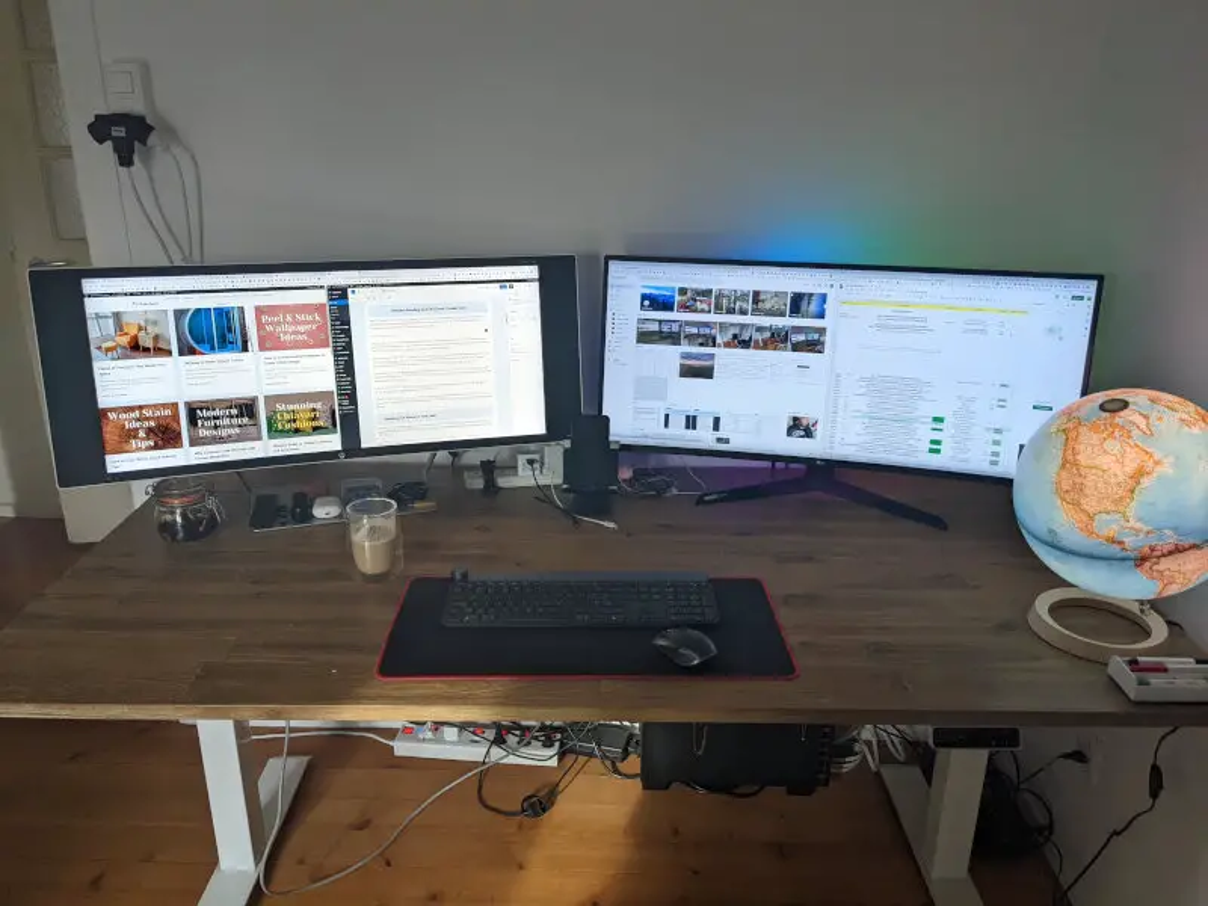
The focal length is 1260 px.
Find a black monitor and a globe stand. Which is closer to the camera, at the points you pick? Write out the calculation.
Black monitor: pixel (301, 360), depth ≈ 210.6 cm
Globe stand: pixel (1093, 645), depth ≈ 175.4 cm
Compare the depths: 175.4 < 210.6
Closer: globe stand
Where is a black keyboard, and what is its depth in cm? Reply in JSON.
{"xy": [580, 603], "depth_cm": 186.1}
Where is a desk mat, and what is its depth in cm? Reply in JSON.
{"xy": [580, 645], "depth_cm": 178.0}
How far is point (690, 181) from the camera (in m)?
2.274
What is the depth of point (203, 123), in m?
2.237
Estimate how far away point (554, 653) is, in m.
1.760
